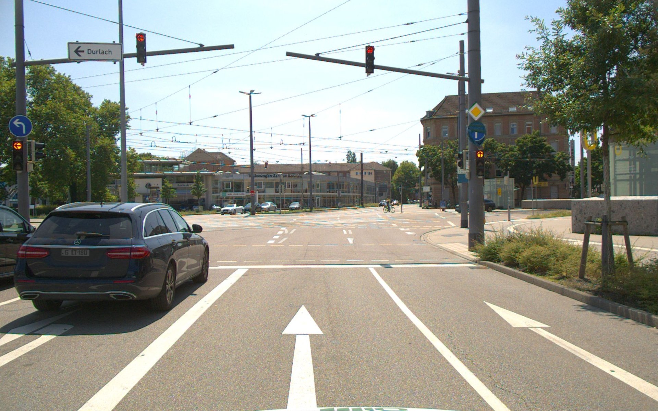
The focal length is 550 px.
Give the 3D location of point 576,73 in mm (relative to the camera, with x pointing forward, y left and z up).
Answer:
(9531, -4173, 2114)

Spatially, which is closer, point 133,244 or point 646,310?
point 133,244

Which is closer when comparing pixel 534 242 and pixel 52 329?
pixel 52 329

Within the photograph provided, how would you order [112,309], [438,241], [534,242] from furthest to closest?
[438,241], [534,242], [112,309]

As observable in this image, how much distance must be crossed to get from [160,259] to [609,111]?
7.39 m

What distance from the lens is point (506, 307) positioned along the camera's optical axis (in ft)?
27.5

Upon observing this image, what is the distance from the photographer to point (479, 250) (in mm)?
15050

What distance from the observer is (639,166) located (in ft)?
95.0

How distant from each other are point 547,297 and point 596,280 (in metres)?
1.08

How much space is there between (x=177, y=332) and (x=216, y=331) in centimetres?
47

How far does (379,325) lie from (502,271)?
6704 millimetres

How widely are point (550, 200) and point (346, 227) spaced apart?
2122 inches

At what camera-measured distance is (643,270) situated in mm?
8214

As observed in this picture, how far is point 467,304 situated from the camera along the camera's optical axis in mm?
8675

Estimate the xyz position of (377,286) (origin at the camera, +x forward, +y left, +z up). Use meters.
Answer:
(10.54, -0.81, -1.53)

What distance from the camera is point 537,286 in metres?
10.6

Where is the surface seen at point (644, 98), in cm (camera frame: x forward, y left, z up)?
(818, -458, 146)

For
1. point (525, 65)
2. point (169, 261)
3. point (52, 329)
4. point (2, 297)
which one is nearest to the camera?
point (52, 329)

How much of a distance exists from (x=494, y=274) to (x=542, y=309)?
403 cm

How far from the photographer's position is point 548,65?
10.9 m

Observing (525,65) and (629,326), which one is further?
(525,65)

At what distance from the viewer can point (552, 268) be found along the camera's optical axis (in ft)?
38.3

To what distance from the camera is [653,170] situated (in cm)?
2841
